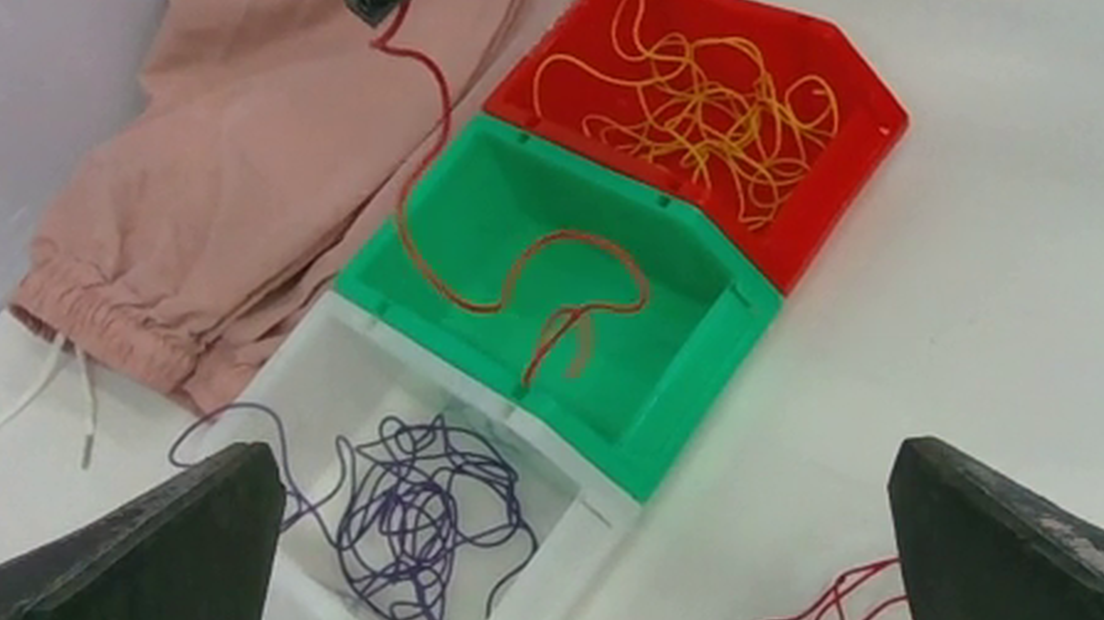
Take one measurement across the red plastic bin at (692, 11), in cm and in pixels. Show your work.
Actual size ≈ 18.2 cm
Edge pixels: (568, 12), (859, 190)
Apparent size = √((859 − 568)² + (190 − 12)²) = 341 px
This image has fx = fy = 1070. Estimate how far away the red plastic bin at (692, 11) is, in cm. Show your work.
Depth = focal length × actual size / apparent size = 1070 × 18.2 / 341 = 57.1 cm
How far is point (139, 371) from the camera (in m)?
0.575
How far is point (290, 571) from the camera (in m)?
0.454
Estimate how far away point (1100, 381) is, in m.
0.480
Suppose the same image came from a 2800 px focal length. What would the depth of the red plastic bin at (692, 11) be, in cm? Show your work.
Depth = focal length × actual size / apparent size = 2800 × 18.2 / 341 = 149.4 cm
